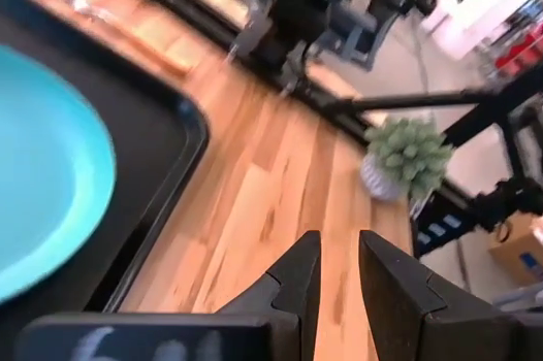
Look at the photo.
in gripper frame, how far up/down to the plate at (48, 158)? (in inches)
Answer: down by 0.9 in
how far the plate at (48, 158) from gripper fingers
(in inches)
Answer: approx. 12.7 in
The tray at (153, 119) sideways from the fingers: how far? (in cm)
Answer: left by 20.7 cm
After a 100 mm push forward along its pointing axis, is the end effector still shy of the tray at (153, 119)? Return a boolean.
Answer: true
